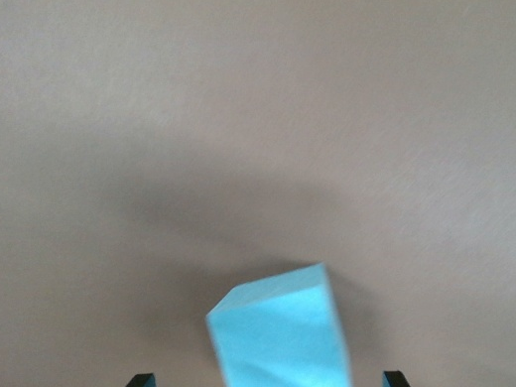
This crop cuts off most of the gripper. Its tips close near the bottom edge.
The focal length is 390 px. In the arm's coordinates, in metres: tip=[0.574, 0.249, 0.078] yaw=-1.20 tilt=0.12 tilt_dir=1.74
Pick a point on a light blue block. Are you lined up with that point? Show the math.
Light blue block: at (275, 327)
Where the gripper would land: (278, 357)
Error right in the image ≈ -0.001 m
Error up in the image ≈ 0.016 m
Image right, in the arm's axes = (cos(yaw), sin(yaw)) = (cos(-1.20), sin(-1.20)) = (0.362, -0.932)
Image up, in the arm's axes = (-sin(yaw), cos(yaw)) = (0.932, 0.362)
Move = error right * image right + error up * image up = -0.001 * (0.362, -0.932) + 0.016 * (0.932, 0.362) = (0.015, 0.007) m
Goal = tip + move = (0.574, 0.249) + (0.015, 0.007) = (0.589, 0.256) m
Length of the move = sqrt(0.015^2 + 0.007^2) = 0.017 m
Lined up (within 0.02 m)? 0.017 < 0.02, so yes
